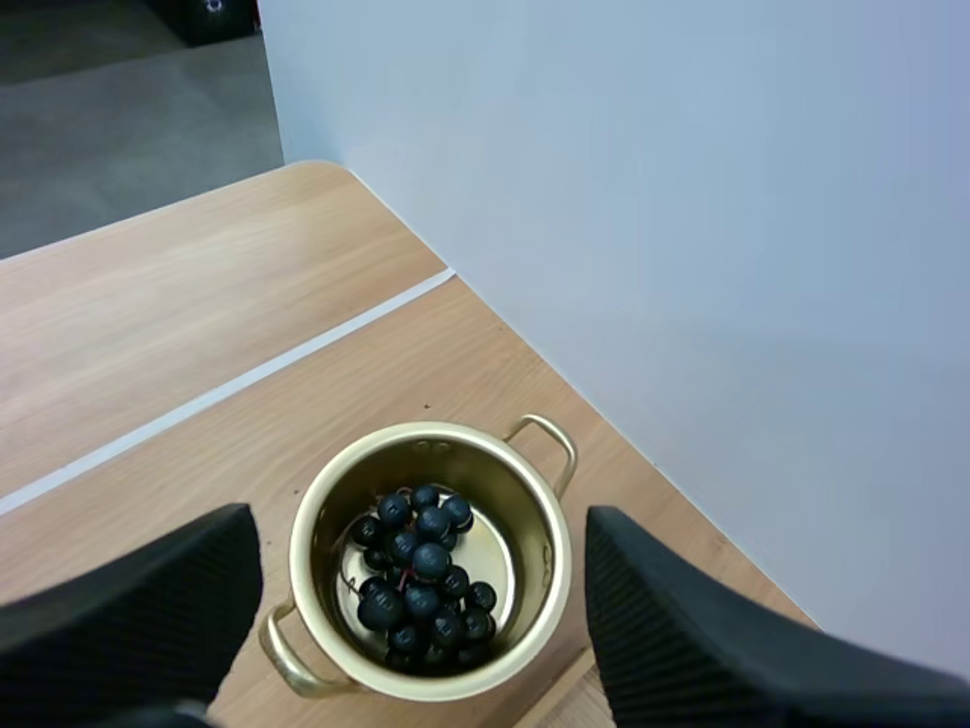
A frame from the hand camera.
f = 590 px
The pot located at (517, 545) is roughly 163 mm across.
